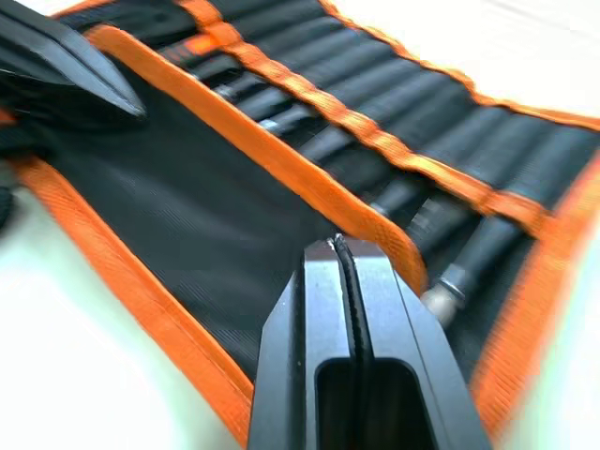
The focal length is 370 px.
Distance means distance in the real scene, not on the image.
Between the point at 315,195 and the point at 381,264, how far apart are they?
4.7cm

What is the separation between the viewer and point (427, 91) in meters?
0.145

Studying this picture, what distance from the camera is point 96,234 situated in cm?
10.5

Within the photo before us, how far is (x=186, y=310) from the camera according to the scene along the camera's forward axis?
0.097 meters

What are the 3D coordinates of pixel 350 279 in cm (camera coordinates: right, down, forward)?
(1.0, 1.1, 7.1)

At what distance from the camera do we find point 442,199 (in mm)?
114

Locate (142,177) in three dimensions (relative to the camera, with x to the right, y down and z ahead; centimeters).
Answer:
(-5.2, -1.5, 12.2)

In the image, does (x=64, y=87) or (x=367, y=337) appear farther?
(x=64, y=87)

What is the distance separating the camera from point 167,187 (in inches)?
4.74

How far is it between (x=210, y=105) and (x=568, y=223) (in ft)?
0.387

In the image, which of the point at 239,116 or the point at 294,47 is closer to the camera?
the point at 239,116

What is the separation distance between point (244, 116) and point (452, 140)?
0.072 m

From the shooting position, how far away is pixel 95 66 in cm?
11.8

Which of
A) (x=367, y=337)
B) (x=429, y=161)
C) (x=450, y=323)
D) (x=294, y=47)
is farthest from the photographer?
(x=294, y=47)

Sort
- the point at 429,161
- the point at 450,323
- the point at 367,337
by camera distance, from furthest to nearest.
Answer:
the point at 429,161 → the point at 450,323 → the point at 367,337

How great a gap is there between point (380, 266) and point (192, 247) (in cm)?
5.8

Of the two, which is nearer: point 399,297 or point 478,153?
point 399,297

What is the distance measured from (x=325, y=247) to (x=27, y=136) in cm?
10.2

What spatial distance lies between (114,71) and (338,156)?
0.080 meters

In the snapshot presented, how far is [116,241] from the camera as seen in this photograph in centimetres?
10.3

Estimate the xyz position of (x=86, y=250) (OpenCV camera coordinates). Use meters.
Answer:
(-0.060, 0.008, 0.104)

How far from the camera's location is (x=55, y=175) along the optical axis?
0.373 ft

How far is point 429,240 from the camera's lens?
0.346 feet
